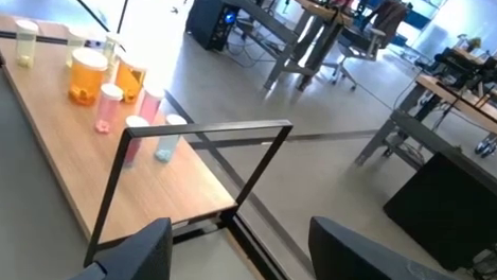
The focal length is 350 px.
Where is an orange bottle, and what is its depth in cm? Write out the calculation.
Location: (89, 62)
Edges: (85, 105), (91, 49)
Size in the image = sqrt((91 - 85)^2 + (105 - 49)^2) = 56 px
Real size: about 7.5 cm
Distance from the camera = focal length * real size / size in the image = 350 * 7.5 / 56 = 46.9 cm
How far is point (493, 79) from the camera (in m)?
2.256
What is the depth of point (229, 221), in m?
0.478
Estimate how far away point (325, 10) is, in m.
3.017
